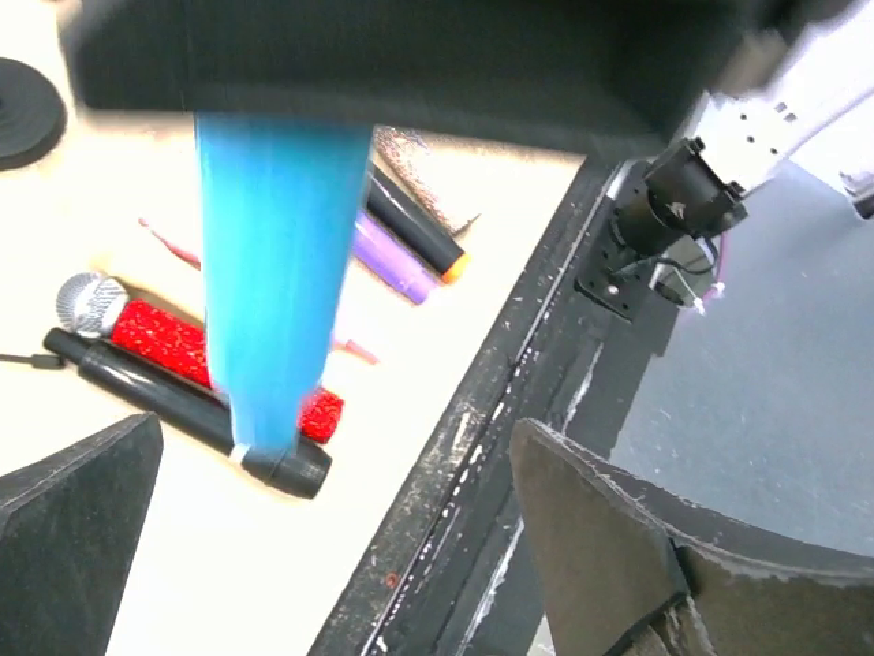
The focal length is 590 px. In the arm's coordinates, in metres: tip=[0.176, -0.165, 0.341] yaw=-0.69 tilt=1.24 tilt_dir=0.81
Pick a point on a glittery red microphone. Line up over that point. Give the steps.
Glittery red microphone: at (101, 313)
Where the gripper would land: (261, 526)
Gap right in the image ~ -0.128 m
Gap up in the image ~ 0.143 m
Image right, in the arm's axes = (cos(yaw), sin(yaw)) = (cos(-0.69), sin(-0.69)) = (0.771, -0.637)
Image up, in the arm's axes = (-sin(yaw), cos(yaw)) = (0.637, 0.771)
Move = gap right * image right + gap up * image up = -0.128 * (0.771, -0.637) + 0.143 * (0.637, 0.771) = (-0.008, 0.192) m
New position = tip + move = (0.176, -0.165) + (-0.008, 0.192) = (0.168, 0.027) m
Length of the move = sqrt((-0.008)**2 + 0.192**2) = 0.192 m
Already lined up (within 0.02 m)? 0.192 >= 0.02, so no
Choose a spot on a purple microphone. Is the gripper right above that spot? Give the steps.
Purple microphone: at (383, 253)
Where the gripper would land: (261, 526)
Gap right in the image ~ 0.089 m
Gap up in the image ~ 0.229 m
Image right, in the arm's axes = (cos(yaw), sin(yaw)) = (cos(-0.69), sin(-0.69)) = (0.771, -0.637)
Image up, in the arm's axes = (-sin(yaw), cos(yaw)) = (0.637, 0.771)
Move = gap right * image right + gap up * image up = 0.089 * (0.771, -0.637) + 0.229 * (0.637, 0.771) = (0.214, 0.120) m
New position = tip + move = (0.176, -0.165) + (0.214, 0.120) = (0.390, -0.045) m
Length of the move = sqrt(0.214**2 + 0.120**2) = 0.245 m
Lined up (within 0.02 m)? 0.245 >= 0.02, so no
